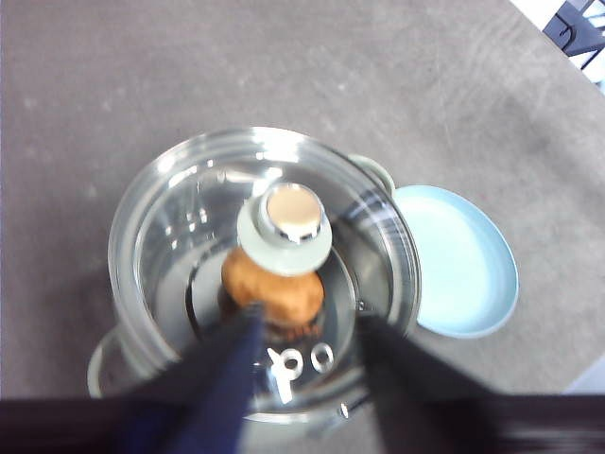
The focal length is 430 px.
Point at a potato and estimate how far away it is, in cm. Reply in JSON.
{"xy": [275, 291], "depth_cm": 33.8}
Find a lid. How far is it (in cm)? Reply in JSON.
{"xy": [188, 218], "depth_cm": 36.9}
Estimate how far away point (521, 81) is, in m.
0.805
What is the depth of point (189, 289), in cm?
40.4
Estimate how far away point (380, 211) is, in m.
0.390
